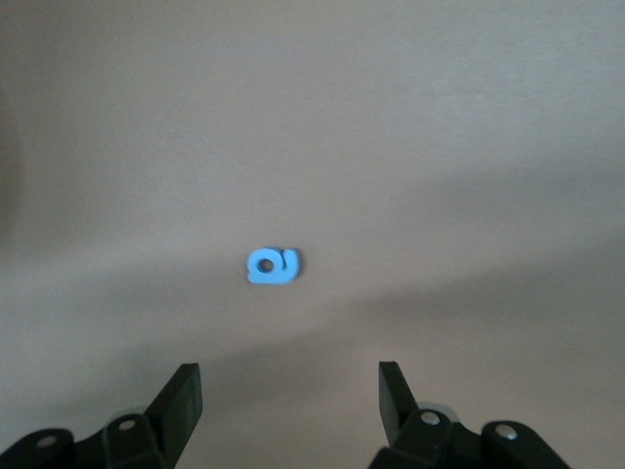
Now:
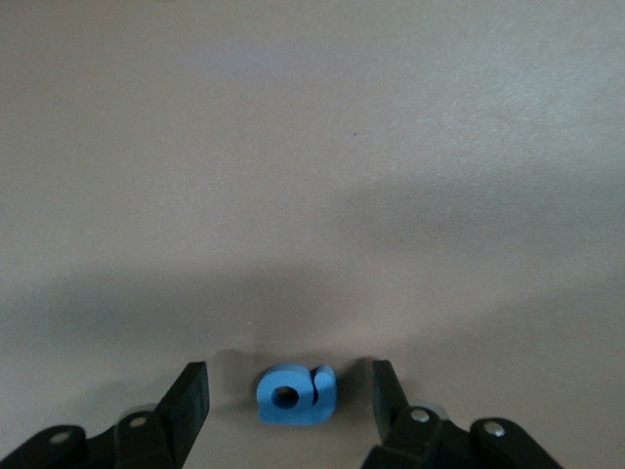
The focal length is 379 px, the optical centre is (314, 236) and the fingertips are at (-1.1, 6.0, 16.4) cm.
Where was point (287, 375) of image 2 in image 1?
[266, 250]
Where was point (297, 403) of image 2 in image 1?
[272, 269]
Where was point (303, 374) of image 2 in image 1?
[277, 252]
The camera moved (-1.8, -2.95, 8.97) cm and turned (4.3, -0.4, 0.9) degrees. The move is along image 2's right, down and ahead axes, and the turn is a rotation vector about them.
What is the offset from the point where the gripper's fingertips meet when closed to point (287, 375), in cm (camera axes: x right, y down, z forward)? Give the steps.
Same point in image 1: (266, 250)
Lens distortion: small
With the camera's turn undone = (266, 250) rotated by (-4.3, 0.4, -0.9) degrees = (269, 279)
Parallax in y = 279 - 375 = -96 px
Pixels from centre = 279 - 236 = 43 px
Depth = (focal length * move down - pixels from centre * move ahead) / parallax = (379 * (-2.95) - 43 * 8.97) / (-96) = (-1118.05 - 385.71) / (-96) = -1503.76 / (-96) = 15.7 cm
Right of the camera = (x - centre x) * depth / focal length = (287 - 314) * 15.7 / 379 = -1.1 cm
Down from the camera = (y - centre y) * depth / focal length = (375 - 236) * 15.7 / 379 = 5.8 cm
Offset = (right, down, depth) - fingertips = (-1.1, 5.8, 15.7) - (-1.1, 6.0, 16.4) = (0.0, -0.2, -0.7) cm
Between the fingers? yes
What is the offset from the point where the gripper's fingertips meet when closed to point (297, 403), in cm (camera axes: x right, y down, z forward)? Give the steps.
Same point in image 1: (272, 269)
Lens distortion: small
With the camera's turn undone = (272, 269) rotated by (-4.3, 0.4, -0.9) degrees = (275, 299)
Parallax in y = 299 - 403 = -104 px
Pixels from centre = 299 - 236 = 63 px
Depth = (focal length * move down - pixels from centre * move ahead) / parallax = (379 * (-2.95) - 63 * 8.97) / (-104) = (-1118.05 - 565.11) / (-104) = -1683.16 / (-104) = 16.2 cm
Right of the camera = (x - centre x) * depth / focal length = (297 - 314) * 16.2 / 379 = -0.7 cm
Down from the camera = (y - centre y) * depth / focal length = (403 - 236) * 16.2 / 379 = 7.1 cm
Offset = (right, down, depth) - fingertips = (-0.7, 7.1, 16.2) - (-1.1, 6.0, 16.4) = (0.4, 1.1, -0.2) cm
Between the fingers? maybe
